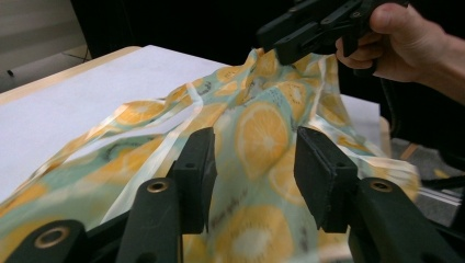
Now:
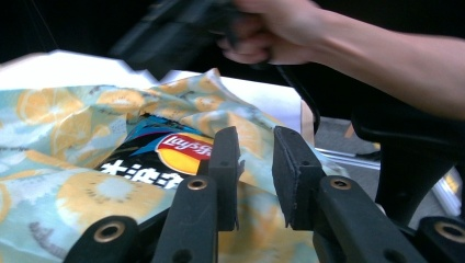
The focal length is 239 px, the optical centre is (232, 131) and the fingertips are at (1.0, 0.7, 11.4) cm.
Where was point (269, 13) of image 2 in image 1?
[395, 33]
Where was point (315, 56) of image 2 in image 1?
[422, 77]
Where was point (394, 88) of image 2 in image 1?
out of view
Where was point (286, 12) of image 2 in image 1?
[412, 34]
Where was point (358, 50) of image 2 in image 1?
out of view
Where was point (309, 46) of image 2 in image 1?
[421, 68]
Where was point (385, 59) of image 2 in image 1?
out of view
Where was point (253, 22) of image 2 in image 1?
[376, 36]
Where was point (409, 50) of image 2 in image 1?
out of view
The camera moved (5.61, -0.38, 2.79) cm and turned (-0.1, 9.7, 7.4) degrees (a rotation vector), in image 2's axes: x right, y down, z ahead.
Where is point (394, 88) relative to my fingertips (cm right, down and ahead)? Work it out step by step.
Same point in image 1: out of view, so can't triangulate
Depth ≈ 27.1 cm
Right of the camera ≈ 18.5 cm
Down from the camera ≈ -5.0 cm
Offset = (right, down, depth) − fingertips = (18.5, -5.0, 27.1) − (1.0, 0.7, 11.4) = (17.5, -5.7, 15.7) cm
Between the fingers? no
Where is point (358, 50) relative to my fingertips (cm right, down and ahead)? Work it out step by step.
Same point in image 1: out of view, so can't triangulate
Depth ≈ 24.4 cm
Right of the camera = (x − centre x) × depth ÷ focal length = (358 − 232) × 24.4 ÷ 239 = 12.9 cm
Down from the camera = (y − centre y) × depth ÷ focal length = (50 − 131) × 24.4 ÷ 239 = -8.3 cm
Offset = (right, down, depth) − fingertips = (12.9, -8.3, 24.4) − (1.0, 0.7, 11.4) = (11.9, -9.0, 13.0) cm
Between the fingers? no
